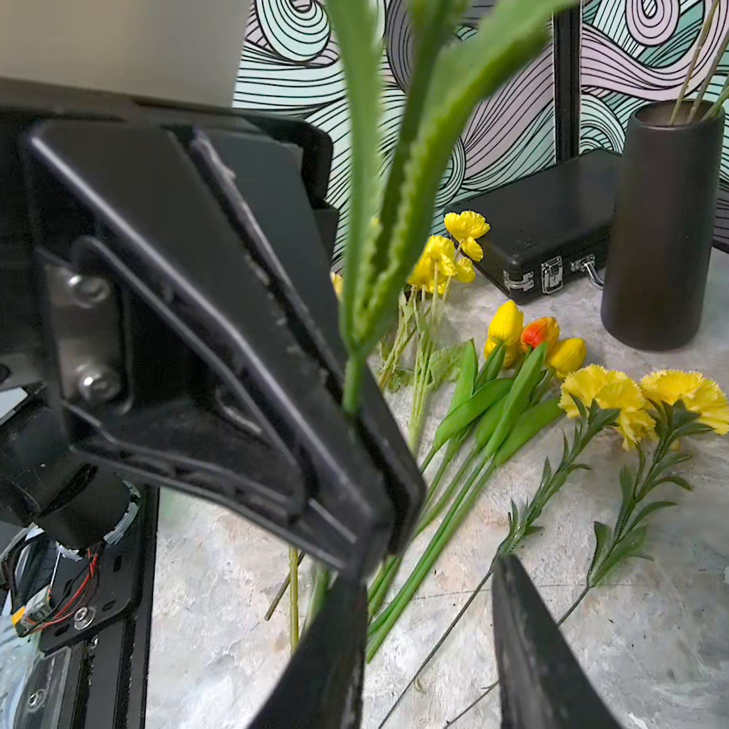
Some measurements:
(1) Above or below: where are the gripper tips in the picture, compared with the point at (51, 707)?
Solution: above
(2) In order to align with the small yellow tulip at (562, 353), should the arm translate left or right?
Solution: right
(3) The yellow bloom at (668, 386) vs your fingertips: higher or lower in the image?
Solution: higher
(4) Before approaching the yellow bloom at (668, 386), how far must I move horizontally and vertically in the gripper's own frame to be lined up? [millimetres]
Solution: right 206; down 124
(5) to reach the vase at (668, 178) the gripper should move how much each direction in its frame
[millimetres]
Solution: right 204; up 23; forward 326
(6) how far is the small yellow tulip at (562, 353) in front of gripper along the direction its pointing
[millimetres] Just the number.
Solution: 336
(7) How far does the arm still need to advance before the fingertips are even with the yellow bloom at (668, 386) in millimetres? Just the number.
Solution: 257
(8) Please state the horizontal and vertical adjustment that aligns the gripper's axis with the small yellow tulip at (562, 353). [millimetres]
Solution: right 141; down 139
